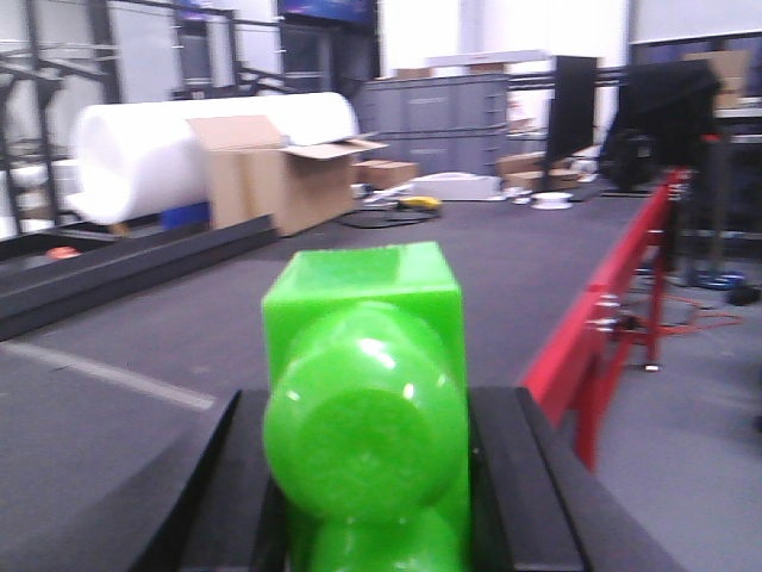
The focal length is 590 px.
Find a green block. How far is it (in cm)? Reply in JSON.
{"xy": [366, 417], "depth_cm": 7.7}
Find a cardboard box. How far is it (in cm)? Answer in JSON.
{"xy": [257, 175], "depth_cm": 170.7}
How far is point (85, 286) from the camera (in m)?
1.161
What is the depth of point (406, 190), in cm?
246.7
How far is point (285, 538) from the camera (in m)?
0.092
